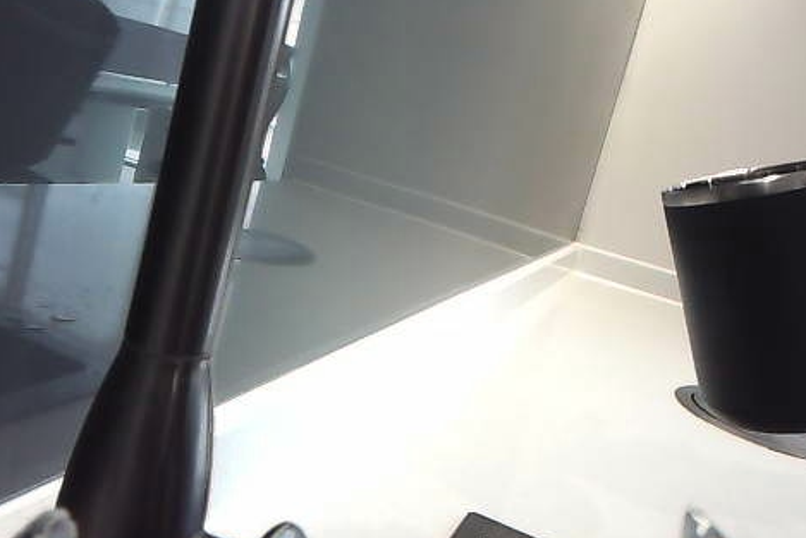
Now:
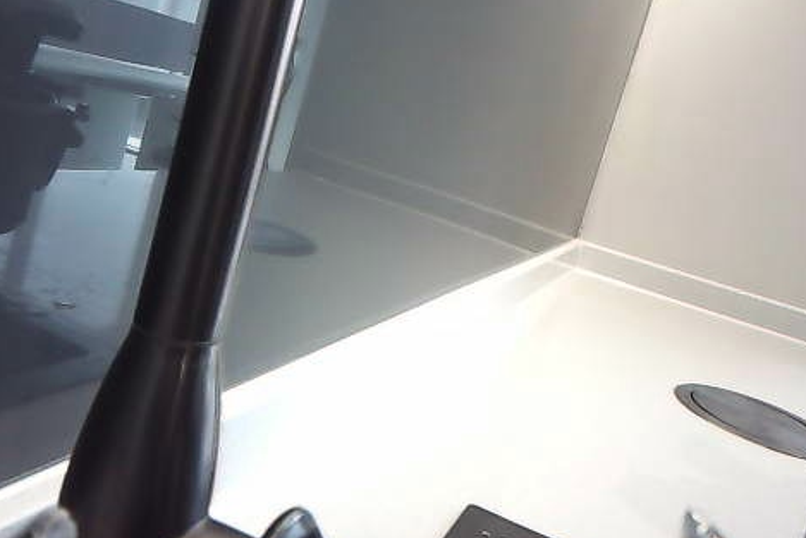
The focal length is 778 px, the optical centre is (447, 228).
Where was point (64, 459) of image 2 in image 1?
[59, 476]
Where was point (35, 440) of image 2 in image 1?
[31, 457]
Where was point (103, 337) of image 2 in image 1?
[102, 351]
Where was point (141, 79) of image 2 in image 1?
[139, 92]
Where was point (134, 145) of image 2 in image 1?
[133, 157]
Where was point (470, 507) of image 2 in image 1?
[470, 515]
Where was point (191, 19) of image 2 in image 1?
[186, 31]
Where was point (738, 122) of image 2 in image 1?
[733, 123]
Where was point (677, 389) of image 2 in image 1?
[678, 391]
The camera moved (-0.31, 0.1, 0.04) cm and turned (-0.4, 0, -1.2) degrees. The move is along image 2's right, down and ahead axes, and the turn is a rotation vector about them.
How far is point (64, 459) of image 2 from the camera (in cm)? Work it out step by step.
Match in image 1: (59, 476)
Lens distortion: small
Corrected for the turn = (59, 476) rotated by (0.4, 0, 1.2) degrees = (55, 462)
Shift in x = 55 - 64 = -9 px, too small to triangulate
Depth: about 31.3 cm
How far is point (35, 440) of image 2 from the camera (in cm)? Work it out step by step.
Match in image 1: (31, 457)
Lens distortion: small
Corrected for the turn = (31, 457) rotated by (0.4, 0, 1.2) degrees = (27, 442)
Shift in x = 27 - 35 = -8 px, too small to triangulate
Depth: about 29.7 cm
